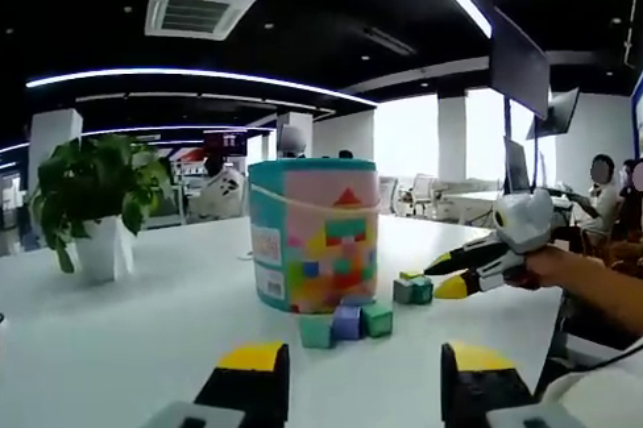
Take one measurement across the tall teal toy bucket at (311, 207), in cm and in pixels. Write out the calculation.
Actual span ≈ 17.0 cm
Edges: (252, 235), (376, 235)
Span in pixels = 376 − 252 = 124 px
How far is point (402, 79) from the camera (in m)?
4.58
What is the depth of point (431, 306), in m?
0.38
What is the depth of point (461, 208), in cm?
264.4
